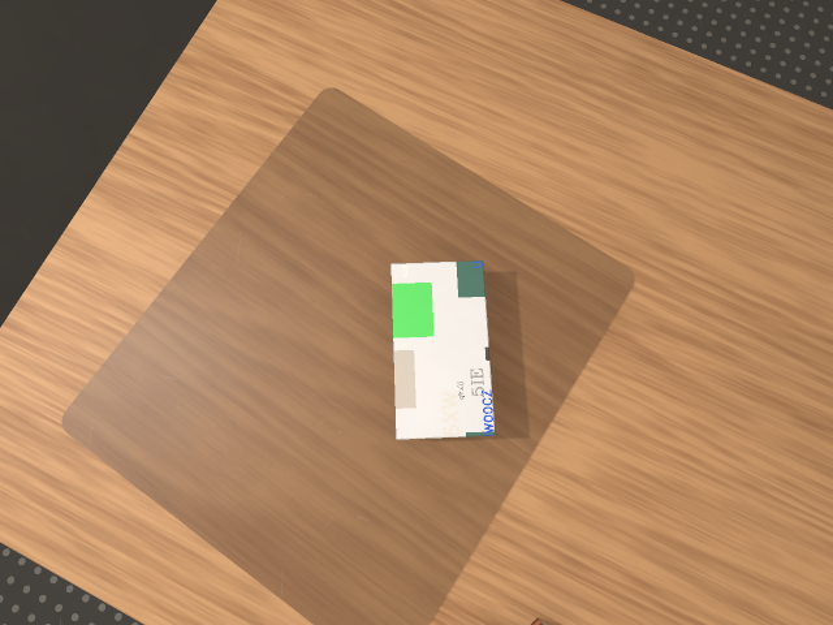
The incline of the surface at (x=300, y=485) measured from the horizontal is 0°.
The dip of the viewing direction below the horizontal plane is 80°.
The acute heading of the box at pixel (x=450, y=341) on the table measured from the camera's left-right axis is 88°.
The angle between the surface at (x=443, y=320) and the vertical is 90°.
